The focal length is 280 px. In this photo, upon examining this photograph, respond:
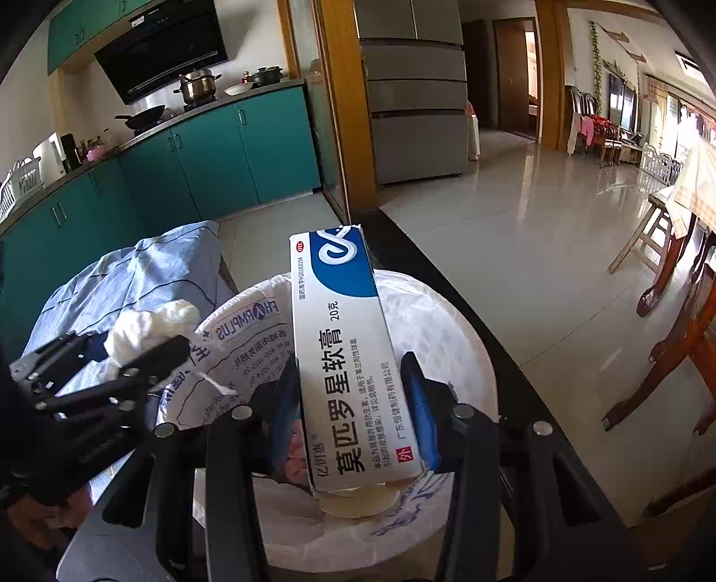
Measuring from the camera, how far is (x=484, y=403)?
0.535 feet

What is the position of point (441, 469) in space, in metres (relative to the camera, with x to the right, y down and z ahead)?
(0.024, 0.050, 0.062)

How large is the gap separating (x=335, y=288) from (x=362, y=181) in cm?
131.4

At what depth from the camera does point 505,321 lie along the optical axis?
2.722 feet

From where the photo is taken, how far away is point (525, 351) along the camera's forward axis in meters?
0.73

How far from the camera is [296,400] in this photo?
3.79 inches

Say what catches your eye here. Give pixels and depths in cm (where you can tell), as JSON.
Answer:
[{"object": "bin", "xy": [448, 314], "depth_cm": 23.1}, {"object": "tissue", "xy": [148, 325], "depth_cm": 12.4}, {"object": "dining table", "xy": [689, 188]}]

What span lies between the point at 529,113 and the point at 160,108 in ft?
17.46

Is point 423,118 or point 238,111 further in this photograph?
point 423,118

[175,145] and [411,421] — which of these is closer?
[411,421]

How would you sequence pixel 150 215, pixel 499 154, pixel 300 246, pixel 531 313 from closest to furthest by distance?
1. pixel 300 246
2. pixel 531 313
3. pixel 150 215
4. pixel 499 154

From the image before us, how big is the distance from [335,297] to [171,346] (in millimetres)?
99

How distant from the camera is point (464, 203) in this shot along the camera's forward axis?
149.1 cm

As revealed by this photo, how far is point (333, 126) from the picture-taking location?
98.1cm

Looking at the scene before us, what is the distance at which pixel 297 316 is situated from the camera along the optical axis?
0.394 feet

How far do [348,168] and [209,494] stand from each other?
4.419ft

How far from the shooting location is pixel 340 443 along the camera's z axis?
8.6 cm

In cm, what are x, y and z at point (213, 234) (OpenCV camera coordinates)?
(-25.2, -10.0, 43.9)
